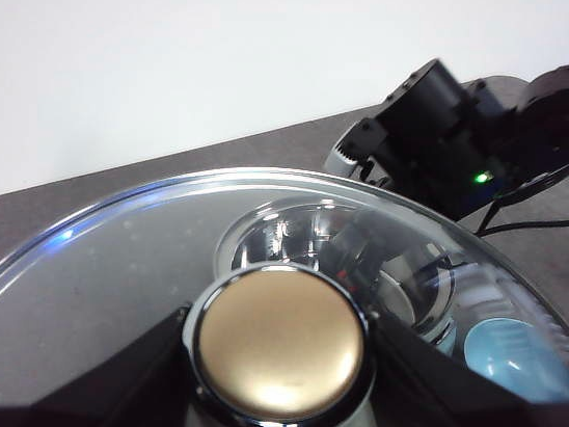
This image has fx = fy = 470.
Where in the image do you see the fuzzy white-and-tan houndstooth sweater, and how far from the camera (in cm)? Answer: I can't spot any fuzzy white-and-tan houndstooth sweater.
